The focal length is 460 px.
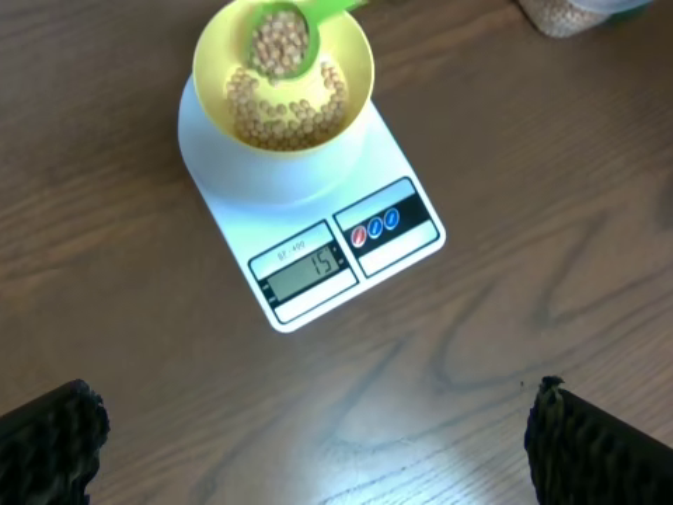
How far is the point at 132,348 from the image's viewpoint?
0.342 meters

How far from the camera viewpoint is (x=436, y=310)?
36.1 cm

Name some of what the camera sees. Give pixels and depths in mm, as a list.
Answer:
- table [597, 167]: 389 mm
- bowl [349, 59]: 327 mm
- grey display [306, 264]: 342 mm
- beans [288, 125]: 329 mm
- scale [275, 178]: 324 mm

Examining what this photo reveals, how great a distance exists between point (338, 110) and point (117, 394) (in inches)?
10.61

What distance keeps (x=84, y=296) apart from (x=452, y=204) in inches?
11.84

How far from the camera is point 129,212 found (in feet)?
1.176

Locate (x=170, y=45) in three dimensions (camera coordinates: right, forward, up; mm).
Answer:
(-143, 384, 177)

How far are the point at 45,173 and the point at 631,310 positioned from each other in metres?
0.485

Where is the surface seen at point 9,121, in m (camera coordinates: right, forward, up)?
(-0.271, 0.364, 0.109)

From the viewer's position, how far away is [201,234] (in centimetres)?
35.9

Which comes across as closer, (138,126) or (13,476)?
(13,476)

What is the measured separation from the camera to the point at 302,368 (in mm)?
347

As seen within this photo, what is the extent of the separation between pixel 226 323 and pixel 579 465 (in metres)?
0.296

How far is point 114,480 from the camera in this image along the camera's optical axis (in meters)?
0.326

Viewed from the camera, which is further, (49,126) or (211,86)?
(49,126)

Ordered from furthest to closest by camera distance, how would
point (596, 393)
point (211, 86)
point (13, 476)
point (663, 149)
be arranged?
point (663, 149) → point (596, 393) → point (211, 86) → point (13, 476)

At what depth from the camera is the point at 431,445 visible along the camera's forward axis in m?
0.344

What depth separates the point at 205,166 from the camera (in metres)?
0.332
